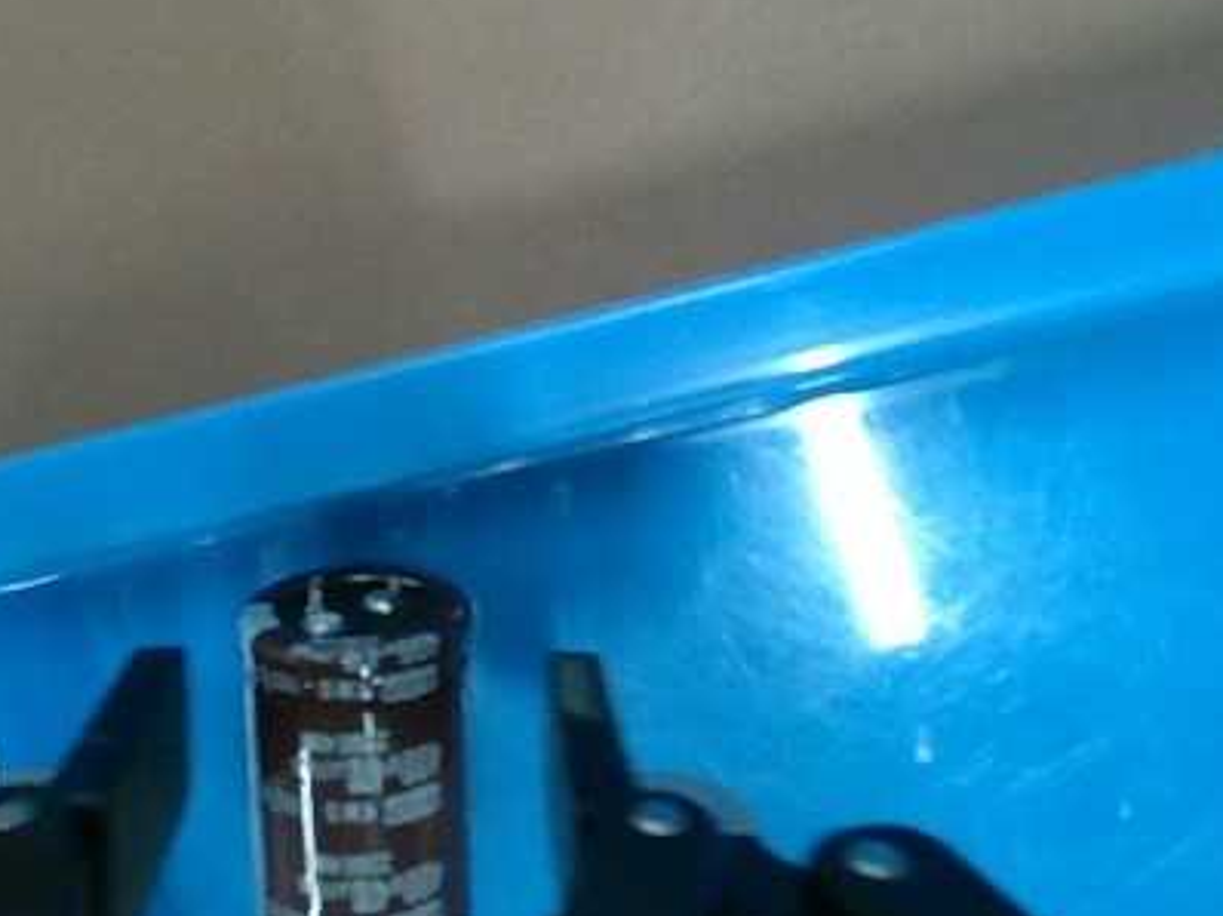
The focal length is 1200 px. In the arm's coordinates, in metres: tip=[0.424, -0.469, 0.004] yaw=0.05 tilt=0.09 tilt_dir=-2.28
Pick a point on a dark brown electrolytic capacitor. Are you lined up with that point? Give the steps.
Dark brown electrolytic capacitor: pixel (354, 779)
Spot straight below the gripper: (362, 758)
Offset right in the image ≈ 0.003 m
Offset up in the image ≈ 0.013 m
Image right, in the arm's axes = (cos(yaw), sin(yaw)) = (cos(0.05), sin(0.05)) = (0.999, 0.050)
Image up, in the arm's axes = (-sin(yaw), cos(yaw)) = (-0.050, 0.999)
Move = offset right × image right + offset up × image up = 0.003 × (0.999, 0.050) + 0.013 × (-0.050, 0.999) = (0.002, 0.013) m
Target = tip + move = (0.424, -0.469) + (0.002, 0.013) = (0.426, -0.456) m
Length of the move = √(0.002² + 0.013²) = 0.013 m
Lined up (within 0.02 m)? 0.013 < 0.02, so yes
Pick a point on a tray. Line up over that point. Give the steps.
Tray: pixel (1043, 573)
Spot straight below the gripper: (362, 758)
Offset right in the image ≈ 0.091 m
Offset up in the image ≈ 0.026 m
Image right, in the arm's axes = (cos(yaw), sin(yaw)) = (cos(0.05), sin(0.05)) = (0.999, 0.050)
Image up, in the arm's axes = (-sin(yaw), cos(yaw)) = (-0.050, 0.999)
Move = offset right × image right + offset up × image up = 0.091 × (0.999, 0.050) + 0.026 × (-0.050, 0.999) = (0.090, 0.031) m
Target = tip + move = (0.424, -0.469) + (0.090, 0.031) = (0.514, -0.438) m
Length of the move = √(0.090² + 0.031²) = 0.095 m
Lined up before the move (within 0.02 m)? 0.095 ≥ 0.02, so no
